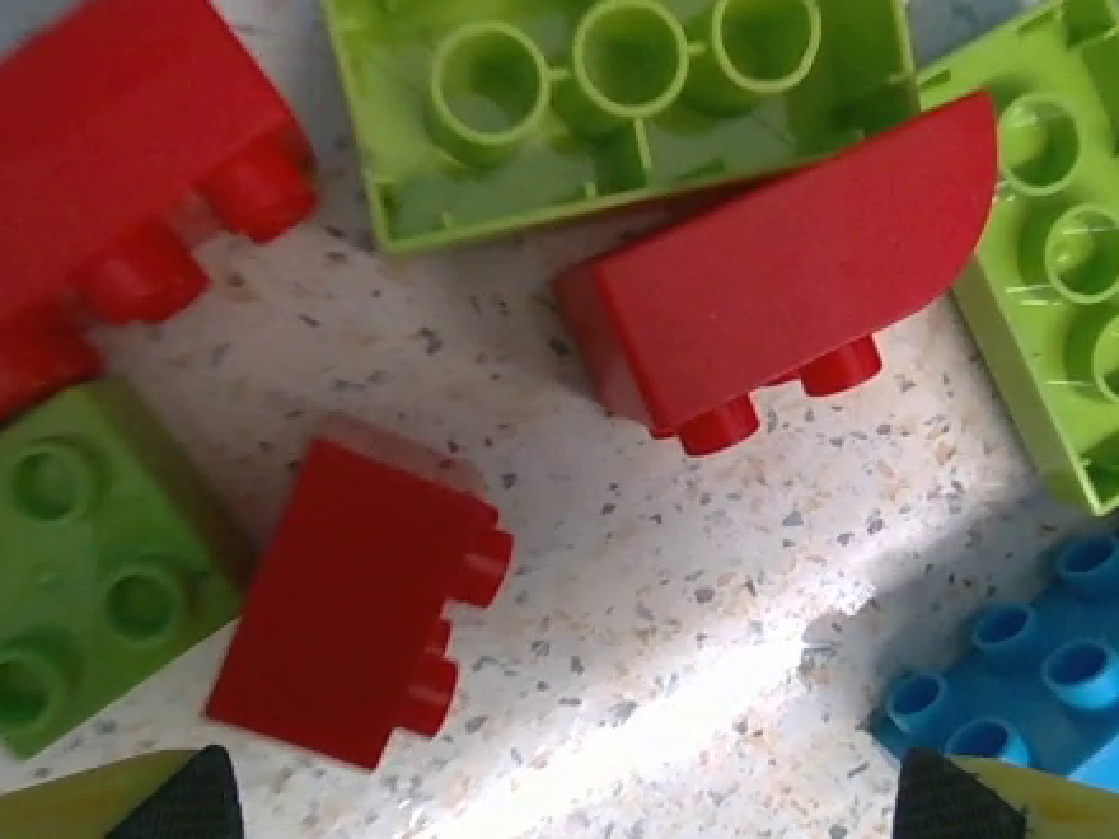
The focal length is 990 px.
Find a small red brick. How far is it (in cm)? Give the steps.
Pixel: (352, 596)
Edge pixels: (257, 565), (447, 644)
Span in the image = √((447 − 257)² + (644 − 565)²) = 206 px
Actual span ≈ 2.2 cm
Depth = focal length × actual span / span in the image = 990 × 2.2 / 206 = 10.6 cm
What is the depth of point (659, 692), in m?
0.141
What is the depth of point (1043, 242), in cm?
12.9
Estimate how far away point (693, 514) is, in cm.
13.9
